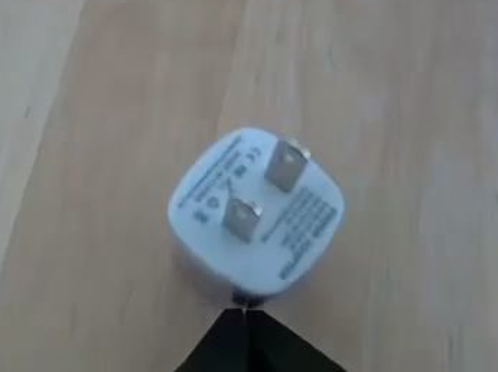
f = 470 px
Input: teleop here, will the adapter fit between the pads at 0.016 m open? Yes or no?
Output: No.
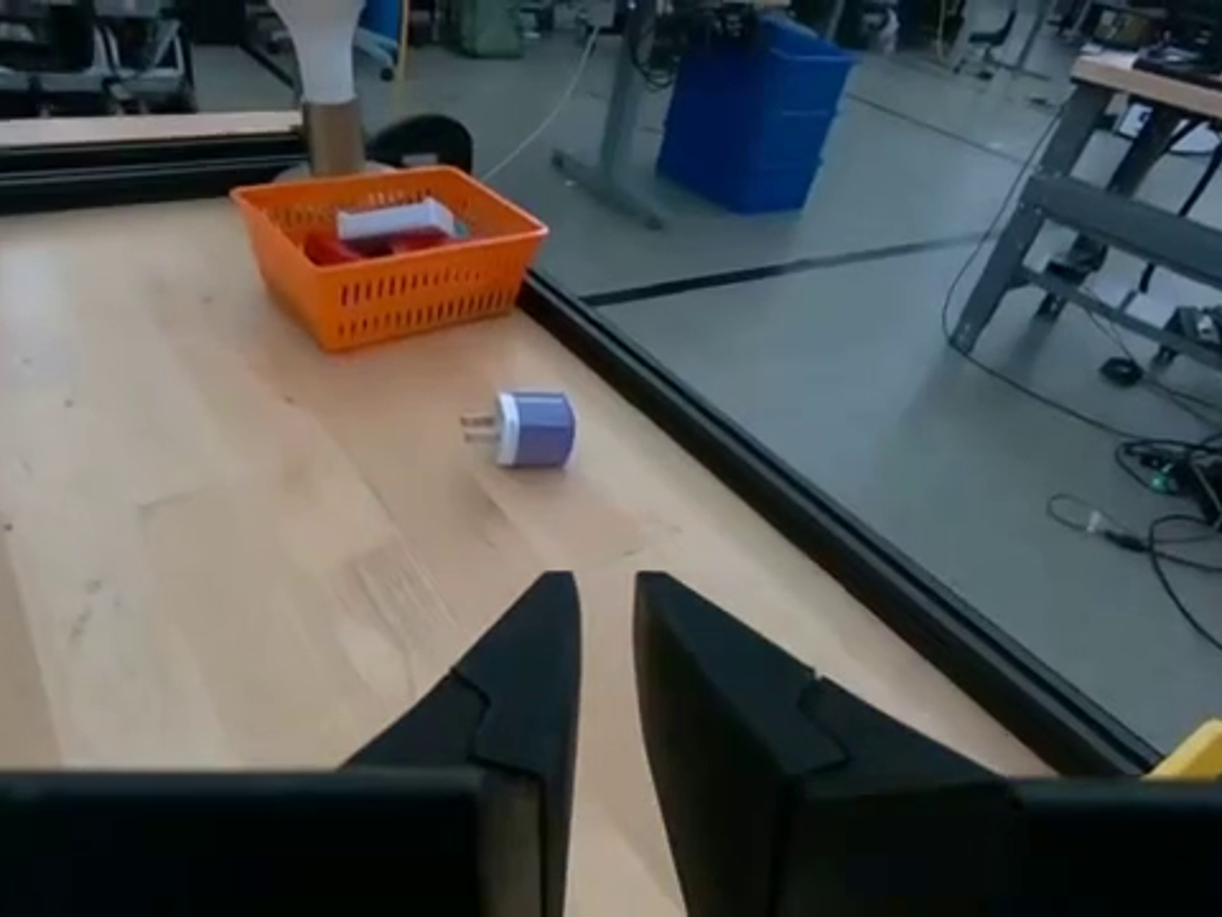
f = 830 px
Input: teleop here, will the orange tray fit between the pads at 0.3 m open? Yes or no?
Output: Yes.
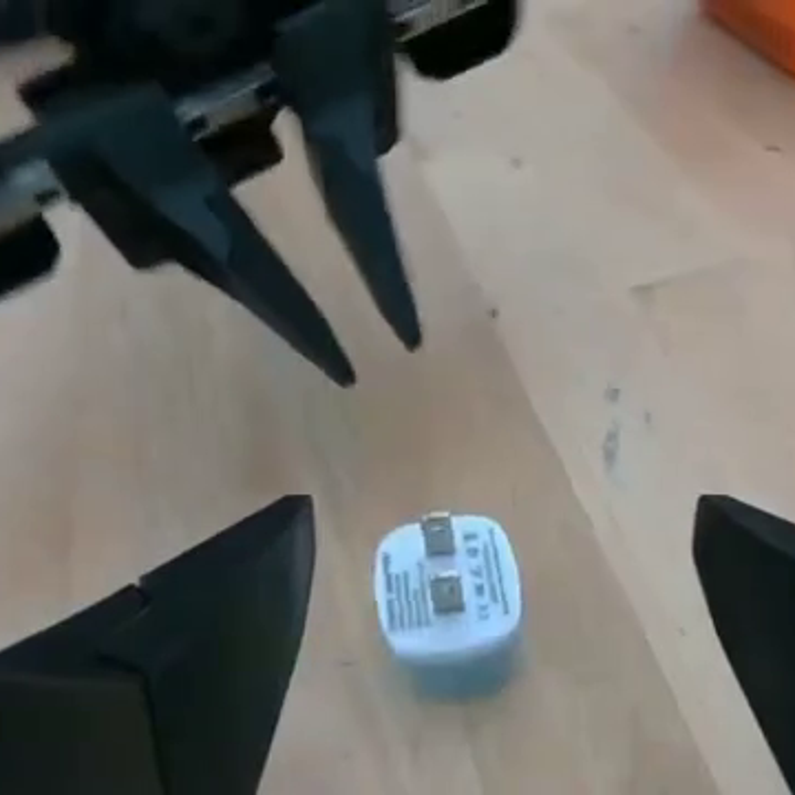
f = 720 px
Input: teleop here, will the white power adapter located at (447, 566) fit between the pads at 0.07 m open? Yes or no?
Output: Yes.
